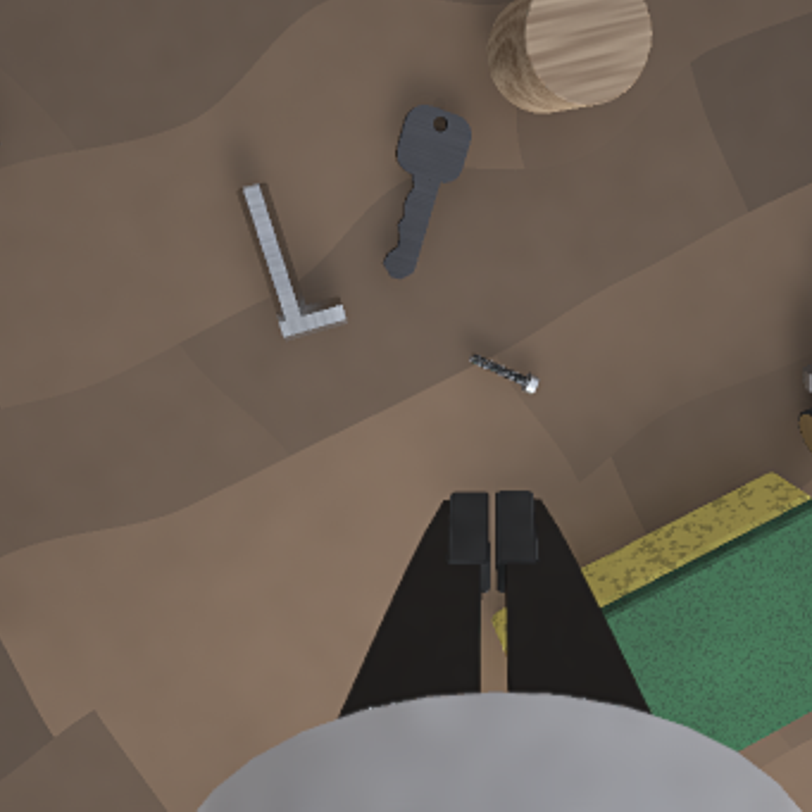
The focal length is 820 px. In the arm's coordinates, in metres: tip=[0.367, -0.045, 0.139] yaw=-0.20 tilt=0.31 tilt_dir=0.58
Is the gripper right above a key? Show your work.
Key: at (427, 172)
Going straight down, the gripper lands at: (424, 387)
Gap right in the image: about 0.002 m
Gap up in the image: about 0.061 m
Image right, in the arm's axes = (cos(yaw), sin(yaw)) = (cos(-0.20), sin(-0.20)) = (0.980, -0.199)
Image up, in the arm's axes = (-sin(yaw), cos(yaw)) = (0.199, 0.980)
Move = gap right * image right + gap up * image up = 0.002 * (0.980, -0.199) + 0.061 * (0.199, 0.980) = (0.014, 0.059) m
New position = tip + move = (0.367, -0.045) + (0.014, 0.059) = (0.381, 0.014) m
Length of the move = sqrt(0.014^2 + 0.059^2) = 0.061 m
Lined up (within 0.02 m)? 0.061 >= 0.02, so no
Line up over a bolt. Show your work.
Bolt: at (506, 372)
Going straight down, the gripper lands at: (424, 387)
Gap right in the image: about 0.024 m
Gap up in the image: about 0.004 m
Image right, in the arm's axes = (cos(yaw), sin(yaw)) = (cos(-0.20), sin(-0.20)) = (0.980, -0.199)
Image up, in the arm's axes = (-sin(yaw), cos(yaw)) = (0.199, 0.980)
Move = gap right * image right + gap up * image up = 0.024 * (0.980, -0.199) + 0.004 * (0.199, 0.980) = (0.024, -0.001) m
New position = tip + move = (0.367, -0.045) + (0.024, -0.001) = (0.391, -0.046) m
Length of the move = sqrt(0.024^2 + (-0.001)^2) = 0.024 m
Lined up before moving (within 0.02 m)? 0.024 >= 0.02, so no
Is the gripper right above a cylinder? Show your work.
Cylinder: at (570, 39)
Going straight down, the gripper lands at: (424, 387)
Gap right in the image: about 0.031 m
Gap up in the image: about 0.091 m
Image right, in the arm's axes = (cos(yaw), sin(yaw)) = (cos(-0.20), sin(-0.20)) = (0.980, -0.199)
Image up, in the arm's axes = (-sin(yaw), cos(yaw)) = (0.199, 0.980)
Move = gap right * image right + gap up * image up = 0.031 * (0.980, -0.199) + 0.091 * (0.199, 0.980) = (0.048, 0.083) m
New position = tip + move = (0.367, -0.045) + (0.048, 0.083) = (0.415, 0.038) m
Length of the move = sqrt(0.048^2 + 0.083^2) = 0.096 m
Lined up (within 0.02 m)? 0.096 >= 0.02, so no
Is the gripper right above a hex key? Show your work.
Hex key: at (284, 270)
Going straight down, the gripper lands at: (424, 387)
Gap right in the image: about -0.036 m
Gap up in the image: about 0.037 m
Image right, in the arm's axes = (cos(yaw), sin(yaw)) = (cos(-0.20), sin(-0.20)) = (0.980, -0.199)
Image up, in the arm's axes = (-sin(yaw), cos(yaw)) = (0.199, 0.980)
Move = gap right * image right + gap up * image up = -0.036 * (0.980, -0.199) + 0.037 * (0.199, 0.980) = (-0.028, 0.043) m
New position = tip + move = (0.367, -0.045) + (-0.028, 0.043) = (0.339, -0.002) m
Length of the move = sqrt((-0.028)^2 + 0.043^2) = 0.051 m
Lined up (within 0.02 m)? 0.051 >= 0.02, so no
